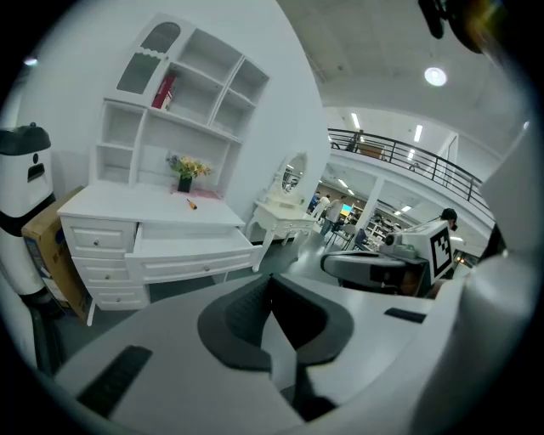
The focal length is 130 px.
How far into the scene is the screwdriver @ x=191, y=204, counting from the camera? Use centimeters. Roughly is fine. 75 centimeters.
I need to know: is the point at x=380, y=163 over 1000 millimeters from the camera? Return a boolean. True
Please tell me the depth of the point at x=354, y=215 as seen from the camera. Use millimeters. 4421 millimeters.
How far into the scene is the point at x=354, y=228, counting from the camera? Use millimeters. 3271 millimeters.
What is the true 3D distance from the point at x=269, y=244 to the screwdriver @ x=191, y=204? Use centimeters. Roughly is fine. 95 centimeters.
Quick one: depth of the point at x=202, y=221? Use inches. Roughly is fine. 25 inches.
